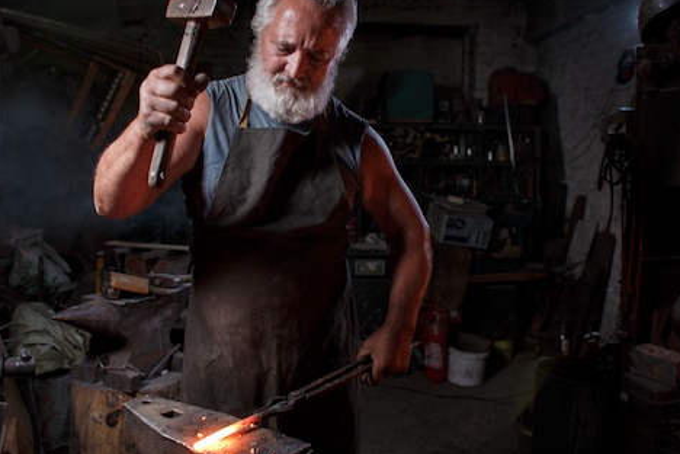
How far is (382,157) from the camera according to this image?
228cm

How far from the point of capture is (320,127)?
2.00 metres

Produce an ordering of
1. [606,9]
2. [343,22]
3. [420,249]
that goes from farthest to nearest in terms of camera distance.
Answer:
1. [606,9]
2. [420,249]
3. [343,22]

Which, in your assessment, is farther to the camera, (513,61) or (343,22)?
(513,61)

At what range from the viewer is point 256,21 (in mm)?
2035

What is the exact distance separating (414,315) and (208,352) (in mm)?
856

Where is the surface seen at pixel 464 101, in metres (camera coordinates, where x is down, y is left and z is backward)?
(-1.78, -1.76, -8.13)

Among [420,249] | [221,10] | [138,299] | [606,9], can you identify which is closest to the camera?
[221,10]

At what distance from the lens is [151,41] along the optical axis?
25.6ft

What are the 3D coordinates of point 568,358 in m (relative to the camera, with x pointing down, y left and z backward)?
(0.95, -1.64, -4.16)

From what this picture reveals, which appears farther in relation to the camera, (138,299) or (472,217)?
(472,217)

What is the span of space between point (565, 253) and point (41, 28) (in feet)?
22.7

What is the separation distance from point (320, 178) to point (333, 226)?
0.17m

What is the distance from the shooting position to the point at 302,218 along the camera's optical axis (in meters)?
1.91

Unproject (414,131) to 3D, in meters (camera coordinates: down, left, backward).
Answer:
(-1.26, -0.99, -7.57)

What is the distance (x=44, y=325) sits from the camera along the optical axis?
4751 millimetres

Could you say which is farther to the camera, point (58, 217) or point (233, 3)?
point (58, 217)

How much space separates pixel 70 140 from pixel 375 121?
391 cm

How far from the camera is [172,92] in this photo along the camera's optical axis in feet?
4.57

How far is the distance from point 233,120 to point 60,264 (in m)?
5.21

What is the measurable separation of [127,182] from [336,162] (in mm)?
735

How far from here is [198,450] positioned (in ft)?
4.44

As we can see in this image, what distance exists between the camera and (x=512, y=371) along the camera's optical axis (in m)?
6.52
